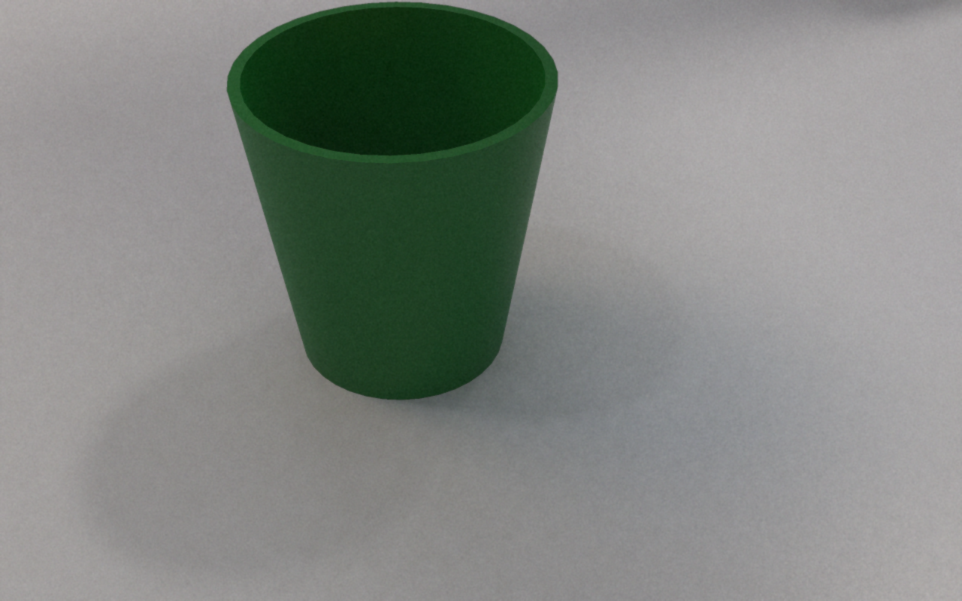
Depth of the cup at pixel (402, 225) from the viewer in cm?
29.0 cm

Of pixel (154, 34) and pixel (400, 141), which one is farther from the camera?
pixel (154, 34)

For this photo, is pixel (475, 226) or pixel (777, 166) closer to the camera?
pixel (475, 226)

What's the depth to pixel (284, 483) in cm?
31.1 cm

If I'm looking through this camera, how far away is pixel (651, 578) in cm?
28.9 cm

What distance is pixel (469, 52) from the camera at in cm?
33.5 cm

